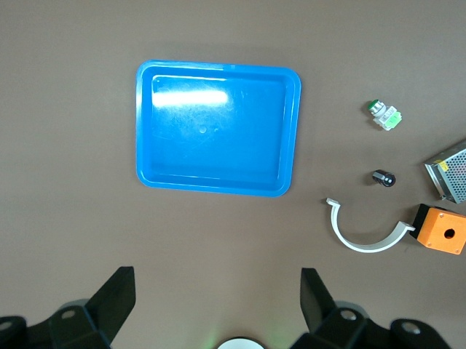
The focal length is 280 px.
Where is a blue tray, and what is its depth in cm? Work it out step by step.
Position in the image: (218, 67)
Endpoints: (136, 123), (295, 133)
Apparent span = sqrt((295 - 136)^2 + (133 - 123)^2) = 159 px
Physical span ≈ 33.5 cm
Distance = focal length * physical span / apparent span = 280 * 33.5 / 159 = 59.0 cm
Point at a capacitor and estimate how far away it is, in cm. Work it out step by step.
Position in the image: (383, 178)
Endpoints: (373, 172), (394, 182)
Apparent span = sqrt((394 - 373)^2 + (182 - 172)^2) = 23 px
Physical span ≈ 4.6 cm
Distance = focal length * physical span / apparent span = 280 * 4.6 / 23 = 56.0 cm
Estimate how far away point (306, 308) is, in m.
0.138
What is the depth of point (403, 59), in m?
0.561
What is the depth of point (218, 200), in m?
0.644
